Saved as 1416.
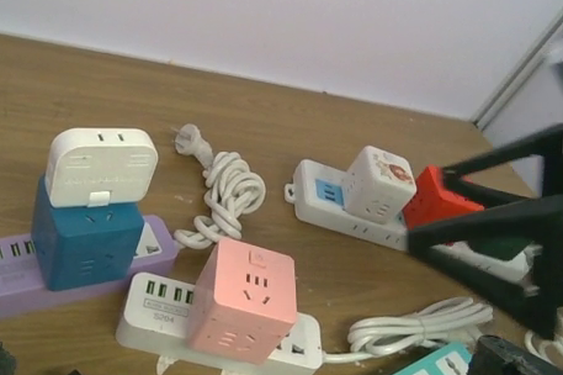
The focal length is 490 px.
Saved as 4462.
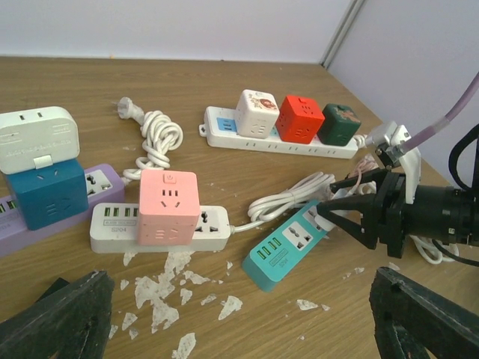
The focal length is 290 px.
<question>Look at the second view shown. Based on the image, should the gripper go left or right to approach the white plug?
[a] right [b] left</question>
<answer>b</answer>
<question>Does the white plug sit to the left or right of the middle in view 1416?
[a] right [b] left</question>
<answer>a</answer>
